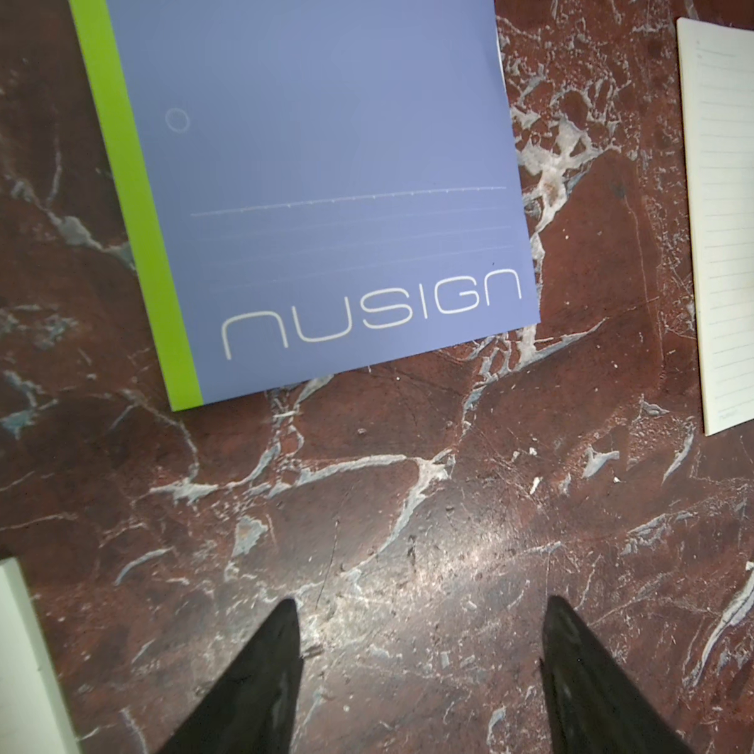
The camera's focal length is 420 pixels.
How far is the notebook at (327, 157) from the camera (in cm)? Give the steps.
Real span ≈ 14.9 cm
Edges: (121, 205), (510, 116)
Apparent span = sqrt((510 - 121)^2 + (205 - 116)^2) = 399 px
Depth = focal length * real span / apparent span = 420 * 14.9 / 399 = 15.7 cm
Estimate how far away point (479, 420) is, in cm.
18.6
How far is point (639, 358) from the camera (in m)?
0.222
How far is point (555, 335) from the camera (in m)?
0.201
